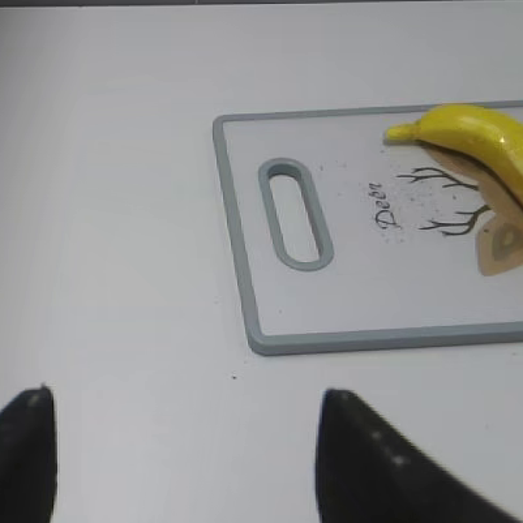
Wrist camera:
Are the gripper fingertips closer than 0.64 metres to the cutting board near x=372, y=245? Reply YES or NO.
YES
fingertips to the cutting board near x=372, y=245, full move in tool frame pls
right 0.132 metres, down 0.068 metres, forward 0.318 metres
